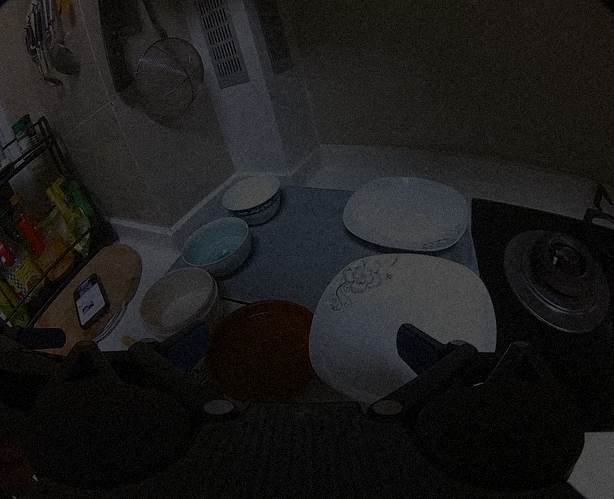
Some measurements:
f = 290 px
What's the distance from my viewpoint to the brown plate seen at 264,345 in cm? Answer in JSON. {"value_cm": 34.5}
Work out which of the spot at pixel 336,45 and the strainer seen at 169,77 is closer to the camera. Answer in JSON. {"value": "strainer seen at 169,77"}
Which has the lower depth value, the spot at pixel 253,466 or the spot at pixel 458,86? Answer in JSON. {"value": "spot at pixel 253,466"}
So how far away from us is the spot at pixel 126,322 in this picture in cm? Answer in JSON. {"value_cm": 42.9}
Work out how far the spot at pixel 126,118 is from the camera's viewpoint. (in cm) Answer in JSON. {"value_cm": 37.8}
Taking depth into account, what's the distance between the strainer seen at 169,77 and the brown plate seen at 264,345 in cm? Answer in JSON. {"value_cm": 45.9}
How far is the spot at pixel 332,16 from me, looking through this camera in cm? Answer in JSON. {"value_cm": 41.4}
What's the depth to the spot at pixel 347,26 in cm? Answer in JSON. {"value_cm": 42.0}
